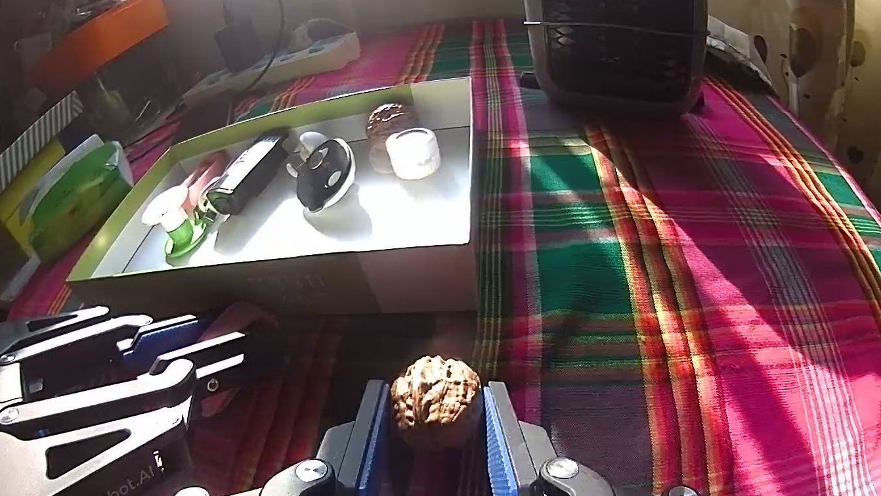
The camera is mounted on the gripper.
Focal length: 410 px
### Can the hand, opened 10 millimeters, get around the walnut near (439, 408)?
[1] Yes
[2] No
2

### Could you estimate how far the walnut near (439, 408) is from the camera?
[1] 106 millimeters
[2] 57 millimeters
1

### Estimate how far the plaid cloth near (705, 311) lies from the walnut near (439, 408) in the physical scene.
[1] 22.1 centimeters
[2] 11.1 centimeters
2

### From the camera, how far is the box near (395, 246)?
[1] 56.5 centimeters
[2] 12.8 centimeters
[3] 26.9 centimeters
2

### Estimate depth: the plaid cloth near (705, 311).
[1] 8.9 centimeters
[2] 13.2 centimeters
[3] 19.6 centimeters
2

